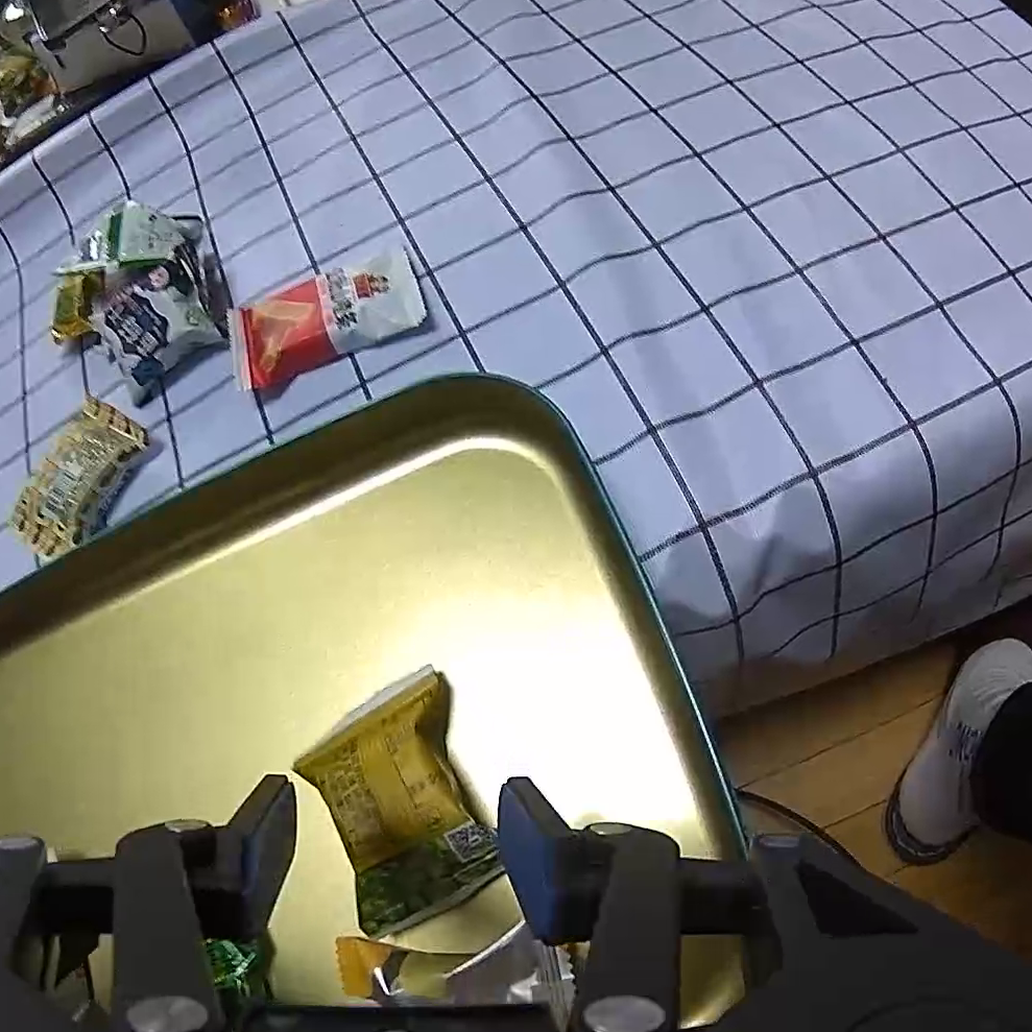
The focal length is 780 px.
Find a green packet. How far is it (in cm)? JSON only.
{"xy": [420, 854], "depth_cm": 20.3}
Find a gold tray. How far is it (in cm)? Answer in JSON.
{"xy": [129, 689], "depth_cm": 27.0}
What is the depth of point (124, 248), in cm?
31.8
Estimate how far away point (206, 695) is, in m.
0.261
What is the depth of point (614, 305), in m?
0.255
